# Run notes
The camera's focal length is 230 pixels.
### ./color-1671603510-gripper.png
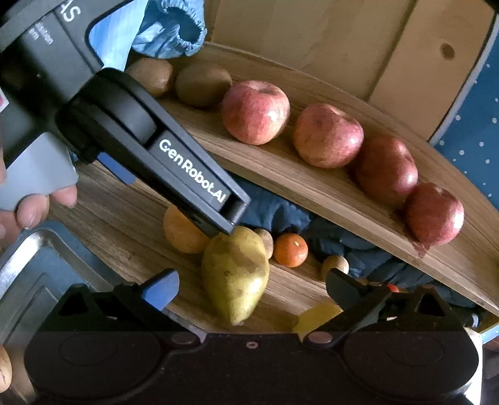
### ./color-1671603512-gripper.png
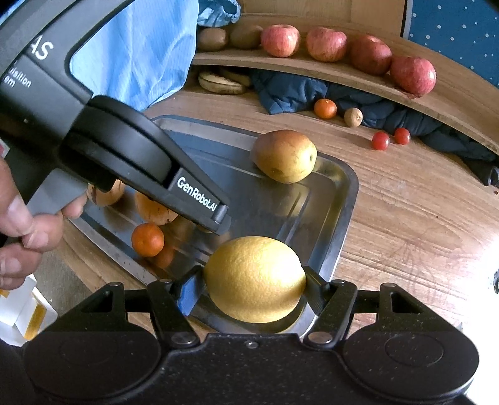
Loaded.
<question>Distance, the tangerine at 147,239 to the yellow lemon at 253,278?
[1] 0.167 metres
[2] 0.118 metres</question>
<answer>2</answer>
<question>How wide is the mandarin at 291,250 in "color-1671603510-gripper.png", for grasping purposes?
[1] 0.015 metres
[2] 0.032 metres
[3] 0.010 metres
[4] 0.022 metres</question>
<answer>2</answer>
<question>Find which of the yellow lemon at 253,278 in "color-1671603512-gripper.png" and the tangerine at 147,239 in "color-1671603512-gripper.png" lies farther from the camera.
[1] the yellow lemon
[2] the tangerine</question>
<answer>2</answer>
